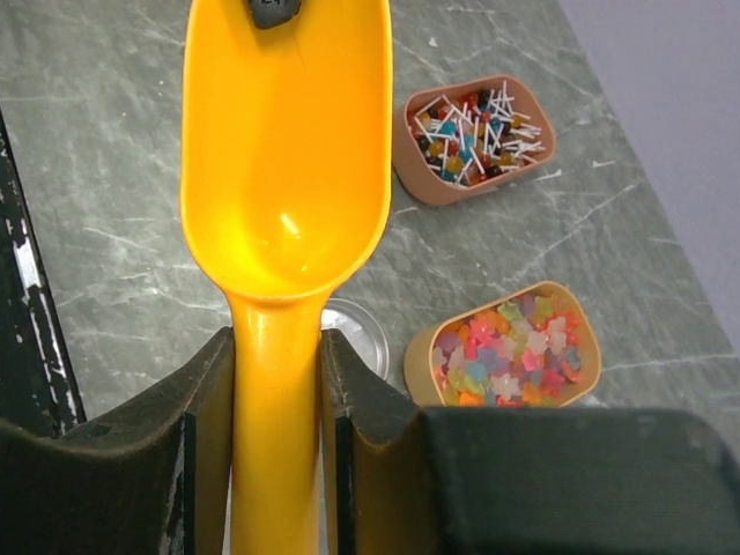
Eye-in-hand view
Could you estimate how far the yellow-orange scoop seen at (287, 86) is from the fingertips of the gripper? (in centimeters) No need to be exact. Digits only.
8
